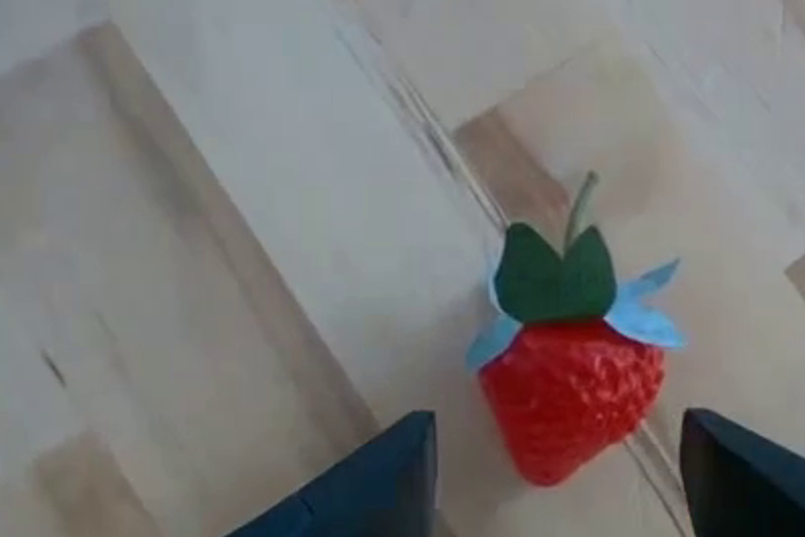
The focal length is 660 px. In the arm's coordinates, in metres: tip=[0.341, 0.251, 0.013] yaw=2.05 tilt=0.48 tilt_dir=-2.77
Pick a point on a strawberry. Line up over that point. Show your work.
Strawberry: pixel (565, 354)
Where the gripper would land: (563, 439)
Gap right in the picture ≈ -0.001 m
Gap up in the picture ≈ 0.013 m
Picture right, in the arm's axes = (cos(yaw), sin(yaw)) = (cos(2.05), sin(2.05)) = (-0.461, 0.887)
Picture up, in the arm's axes = (-sin(yaw), cos(yaw)) = (-0.887, -0.461)
Move = gap right * picture right + gap up * picture up = -0.001 * (-0.461, 0.887) + 0.013 * (-0.887, -0.461) = (-0.011, -0.007) m
Goal = tip + move = (0.341, 0.251) + (-0.011, -0.007) = (0.330, 0.244) m
Length of the move = sqrt((-0.011)^2 + (-0.007)^2) = 0.013 m
Lined up already (within 0.02 m)? 0.013 < 0.02, so yes
